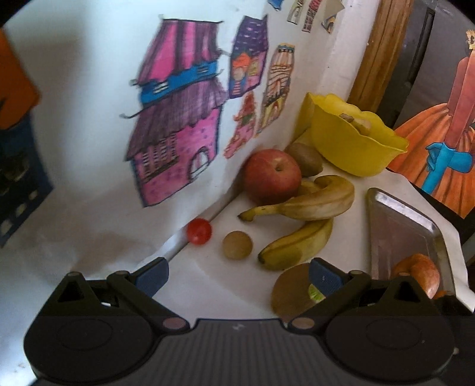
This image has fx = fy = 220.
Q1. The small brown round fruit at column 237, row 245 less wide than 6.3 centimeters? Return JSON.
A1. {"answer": true}

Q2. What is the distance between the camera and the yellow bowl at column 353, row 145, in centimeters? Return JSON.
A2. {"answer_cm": 31.6}

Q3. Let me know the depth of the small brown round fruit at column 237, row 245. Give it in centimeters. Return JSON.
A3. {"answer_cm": 20.4}

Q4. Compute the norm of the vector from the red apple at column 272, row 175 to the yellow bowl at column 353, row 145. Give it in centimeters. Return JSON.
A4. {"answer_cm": 17.9}

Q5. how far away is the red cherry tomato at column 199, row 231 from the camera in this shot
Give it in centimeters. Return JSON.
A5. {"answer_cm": 20.4}

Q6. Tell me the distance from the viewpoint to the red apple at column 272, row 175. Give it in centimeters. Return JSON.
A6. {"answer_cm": 24.4}

